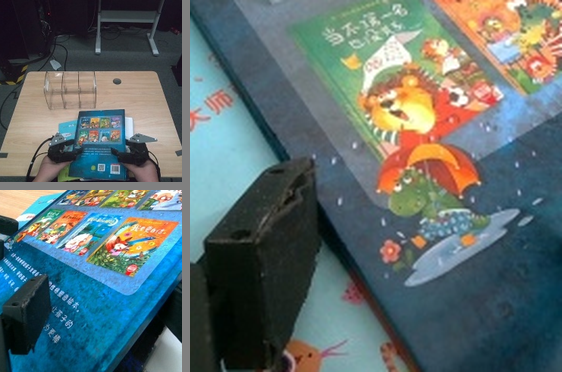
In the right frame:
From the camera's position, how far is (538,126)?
4.24 inches

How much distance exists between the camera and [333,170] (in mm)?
98

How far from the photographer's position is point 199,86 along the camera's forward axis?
0.12 metres

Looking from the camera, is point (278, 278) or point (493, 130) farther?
point (493, 130)

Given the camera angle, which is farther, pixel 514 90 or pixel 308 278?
pixel 514 90

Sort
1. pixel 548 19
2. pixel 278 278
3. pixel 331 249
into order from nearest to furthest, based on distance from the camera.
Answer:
pixel 278 278 < pixel 331 249 < pixel 548 19

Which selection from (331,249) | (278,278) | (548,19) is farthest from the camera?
(548,19)

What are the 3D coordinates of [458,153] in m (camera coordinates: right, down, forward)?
(0.019, -0.007, 0.102)

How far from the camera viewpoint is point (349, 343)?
99 millimetres

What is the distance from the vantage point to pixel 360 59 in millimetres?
114

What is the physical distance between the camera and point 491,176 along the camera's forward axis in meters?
0.10

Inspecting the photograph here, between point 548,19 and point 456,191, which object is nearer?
point 456,191

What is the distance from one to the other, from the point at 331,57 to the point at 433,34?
0.098ft

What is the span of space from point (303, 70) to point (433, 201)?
45mm

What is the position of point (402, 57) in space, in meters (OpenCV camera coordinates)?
(0.007, -0.033, 0.116)

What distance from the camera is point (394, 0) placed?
12.8 cm

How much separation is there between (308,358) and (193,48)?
0.09 metres

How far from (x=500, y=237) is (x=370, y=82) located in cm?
4.8

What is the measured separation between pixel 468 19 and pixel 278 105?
0.201 ft

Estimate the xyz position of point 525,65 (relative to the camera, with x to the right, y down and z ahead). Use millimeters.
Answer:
(41, -33, 119)

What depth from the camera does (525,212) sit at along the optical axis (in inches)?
3.81

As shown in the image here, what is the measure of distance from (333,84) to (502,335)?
0.07 meters

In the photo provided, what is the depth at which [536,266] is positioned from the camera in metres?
0.09
